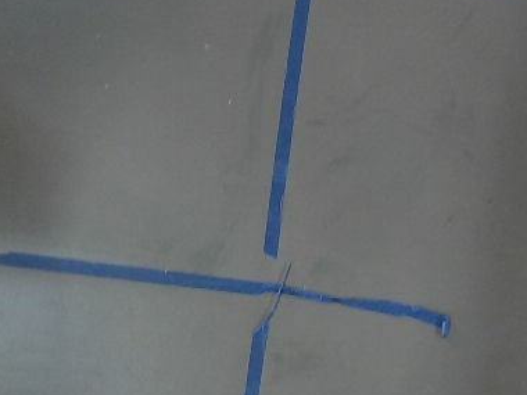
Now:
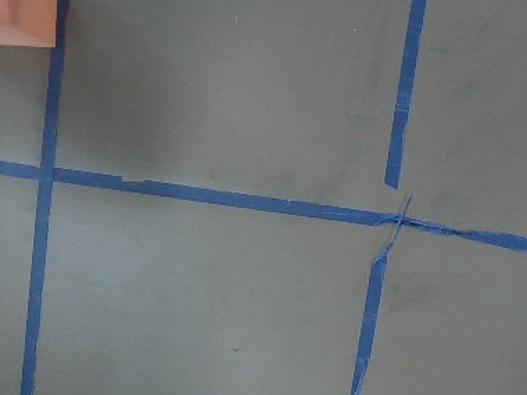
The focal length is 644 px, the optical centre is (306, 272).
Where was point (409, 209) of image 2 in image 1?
[289, 278]
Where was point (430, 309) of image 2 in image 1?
[313, 377]
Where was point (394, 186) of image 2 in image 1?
[273, 255]
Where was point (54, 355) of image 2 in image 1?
out of view
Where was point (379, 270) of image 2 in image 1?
[261, 340]
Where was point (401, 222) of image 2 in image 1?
[281, 291]
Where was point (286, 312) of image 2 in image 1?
[165, 385]
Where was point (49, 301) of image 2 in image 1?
out of view
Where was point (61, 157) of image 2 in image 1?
out of view
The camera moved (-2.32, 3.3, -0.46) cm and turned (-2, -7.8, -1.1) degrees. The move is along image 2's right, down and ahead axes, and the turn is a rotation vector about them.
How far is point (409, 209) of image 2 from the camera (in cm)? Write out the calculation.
Match in image 1: (289, 278)
Lens distortion: small
With the camera's turn undone = (289, 278) rotated by (2, 7.8, 1.1) degrees = (377, 256)
Shift in y = 256 - 209 = 47 px
Pixels from centre = 256 - 272 = -16 px
Depth = (focal length * move down - pixels from centre * move ahead) / shift = (644 * 3.3 - (-16) * (-0.46)) / 47 = (2125.2 - 7.36) / 47 = 2117.84 / 47 = 45.1 cm
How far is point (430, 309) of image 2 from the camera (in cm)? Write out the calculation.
Match in image 1: (313, 377)
Lens distortion: small
With the camera's turn undone = (313, 377) rotated by (2, 7.8, 1.1) degrees = (399, 356)
Shift in y = 356 - 309 = 47 px
Pixels from centre = 356 - 272 = 84 px
Depth = (focal length * move down - pixels from centre * move ahead) / shift = (644 * 3.3 - 84 * (-0.46)) / 47 = (2125.2 - (-38.64)) / 47 = 2163.84 / 47 = 46.0 cm
